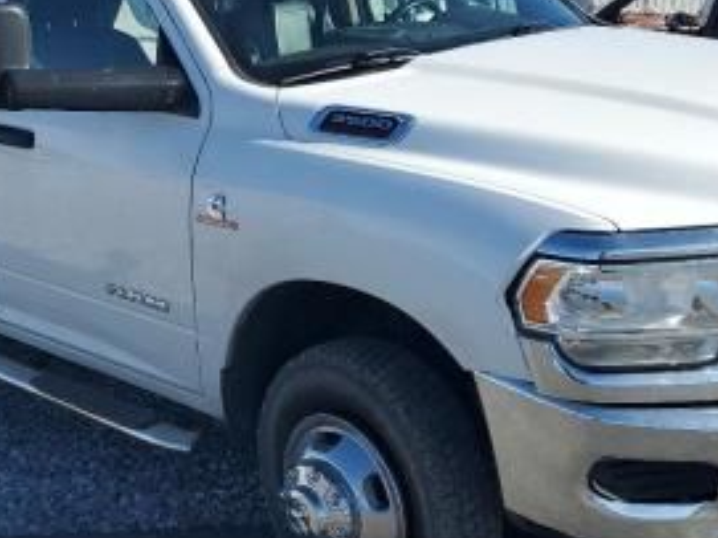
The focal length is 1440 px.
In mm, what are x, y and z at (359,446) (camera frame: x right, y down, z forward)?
(-1, 480, 3898)

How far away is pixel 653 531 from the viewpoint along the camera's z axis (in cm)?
346

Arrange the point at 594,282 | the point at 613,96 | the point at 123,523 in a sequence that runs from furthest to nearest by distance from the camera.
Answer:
the point at 123,523 → the point at 613,96 → the point at 594,282

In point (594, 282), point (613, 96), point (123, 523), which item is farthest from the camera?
point (123, 523)

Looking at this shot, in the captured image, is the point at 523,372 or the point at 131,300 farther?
the point at 131,300

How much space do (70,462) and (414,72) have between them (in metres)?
2.04

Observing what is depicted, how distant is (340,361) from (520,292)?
0.66m

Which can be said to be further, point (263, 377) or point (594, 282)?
point (263, 377)

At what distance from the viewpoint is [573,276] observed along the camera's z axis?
3314 mm

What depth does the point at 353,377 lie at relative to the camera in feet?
12.4

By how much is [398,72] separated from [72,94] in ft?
3.13

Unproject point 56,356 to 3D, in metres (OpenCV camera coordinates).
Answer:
(-1.05, 0.31, 4.96)

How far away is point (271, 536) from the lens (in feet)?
15.2

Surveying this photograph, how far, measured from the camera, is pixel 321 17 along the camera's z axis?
4.56 m

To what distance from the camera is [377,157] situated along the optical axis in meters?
3.75

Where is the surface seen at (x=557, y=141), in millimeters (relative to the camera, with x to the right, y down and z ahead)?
(495, -318, 3648)

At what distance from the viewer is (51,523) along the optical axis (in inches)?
187

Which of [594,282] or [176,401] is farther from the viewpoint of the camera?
[176,401]

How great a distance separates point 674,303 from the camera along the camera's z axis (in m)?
3.34

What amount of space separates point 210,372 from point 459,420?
923 mm

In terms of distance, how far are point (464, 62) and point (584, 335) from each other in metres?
1.29

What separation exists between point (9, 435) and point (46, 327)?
2.64ft

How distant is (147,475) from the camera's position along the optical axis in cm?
512
